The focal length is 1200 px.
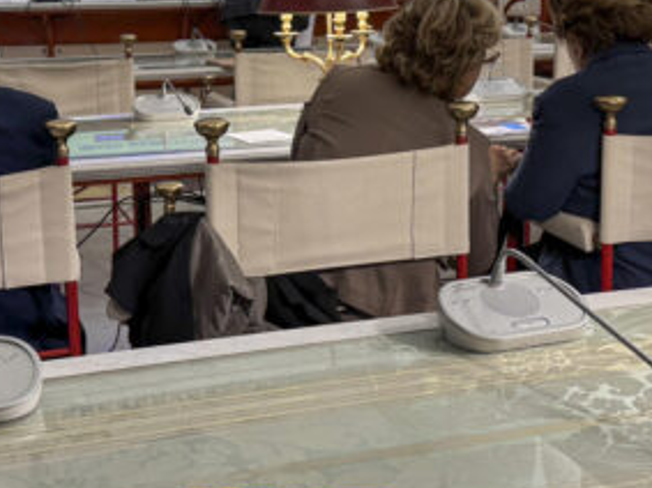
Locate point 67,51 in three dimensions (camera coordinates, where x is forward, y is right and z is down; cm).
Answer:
(698, -151, -113)

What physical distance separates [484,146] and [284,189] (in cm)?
95

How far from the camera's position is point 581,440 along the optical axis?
1176mm

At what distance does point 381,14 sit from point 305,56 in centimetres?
391

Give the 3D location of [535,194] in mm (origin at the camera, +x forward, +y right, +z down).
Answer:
(2392, 416, -99)

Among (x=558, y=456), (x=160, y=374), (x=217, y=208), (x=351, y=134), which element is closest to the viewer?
(x=558, y=456)

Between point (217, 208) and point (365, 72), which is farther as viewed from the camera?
point (365, 72)

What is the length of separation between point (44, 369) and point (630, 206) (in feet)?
3.77

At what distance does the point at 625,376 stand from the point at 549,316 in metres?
0.15

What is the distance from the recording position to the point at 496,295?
4.88 ft

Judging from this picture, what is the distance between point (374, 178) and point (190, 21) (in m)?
5.18

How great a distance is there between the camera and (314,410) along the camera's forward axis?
1.27m

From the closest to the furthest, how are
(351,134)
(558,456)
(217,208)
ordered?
(558,456)
(217,208)
(351,134)

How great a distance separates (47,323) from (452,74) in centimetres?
105

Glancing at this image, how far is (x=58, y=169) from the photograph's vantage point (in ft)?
6.38

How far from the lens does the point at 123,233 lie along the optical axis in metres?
5.27

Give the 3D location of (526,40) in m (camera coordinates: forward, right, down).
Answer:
(4.90, 0.82, -0.83)

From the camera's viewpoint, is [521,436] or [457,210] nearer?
[521,436]

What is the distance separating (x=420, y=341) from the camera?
148cm

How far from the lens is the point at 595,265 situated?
240 centimetres

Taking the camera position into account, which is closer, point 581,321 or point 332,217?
point 581,321

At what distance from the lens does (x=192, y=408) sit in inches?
50.4

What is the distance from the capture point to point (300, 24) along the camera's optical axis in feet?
18.9
